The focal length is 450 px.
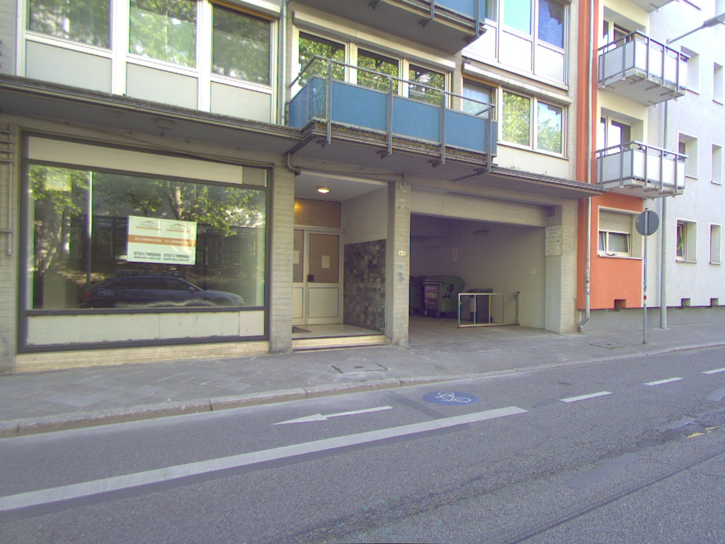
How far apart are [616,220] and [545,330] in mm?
4415

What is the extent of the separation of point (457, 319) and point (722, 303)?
10703 millimetres

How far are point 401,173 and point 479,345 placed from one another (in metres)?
3.91

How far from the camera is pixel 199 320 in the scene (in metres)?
7.84

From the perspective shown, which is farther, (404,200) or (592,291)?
(592,291)

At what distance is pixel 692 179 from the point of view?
47.5 ft

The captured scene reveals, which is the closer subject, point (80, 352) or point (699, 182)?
point (80, 352)

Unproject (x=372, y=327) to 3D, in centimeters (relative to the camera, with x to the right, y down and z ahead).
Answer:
(22, 118, 981)

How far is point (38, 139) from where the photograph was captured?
22.4 ft

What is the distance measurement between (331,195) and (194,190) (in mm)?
3673

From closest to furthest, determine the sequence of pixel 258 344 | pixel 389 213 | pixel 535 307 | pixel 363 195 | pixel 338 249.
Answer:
pixel 258 344 < pixel 389 213 < pixel 363 195 < pixel 338 249 < pixel 535 307

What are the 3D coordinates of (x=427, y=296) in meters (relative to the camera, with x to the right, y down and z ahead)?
(2.31, 0.83, 15.81)

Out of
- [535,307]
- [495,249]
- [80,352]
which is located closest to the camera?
[80,352]

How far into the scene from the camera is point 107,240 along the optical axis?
64.0 feet

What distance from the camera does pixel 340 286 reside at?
11590mm

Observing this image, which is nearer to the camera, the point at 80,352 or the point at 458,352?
the point at 80,352

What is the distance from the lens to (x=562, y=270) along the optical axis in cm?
1185

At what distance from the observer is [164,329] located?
7.61m

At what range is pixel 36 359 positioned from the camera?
6815 millimetres

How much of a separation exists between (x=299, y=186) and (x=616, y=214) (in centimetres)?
963

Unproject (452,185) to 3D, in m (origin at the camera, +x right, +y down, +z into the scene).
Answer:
(2.07, -1.90, 10.09)

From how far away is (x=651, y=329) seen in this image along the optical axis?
12286 millimetres

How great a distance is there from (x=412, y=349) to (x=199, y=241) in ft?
38.3
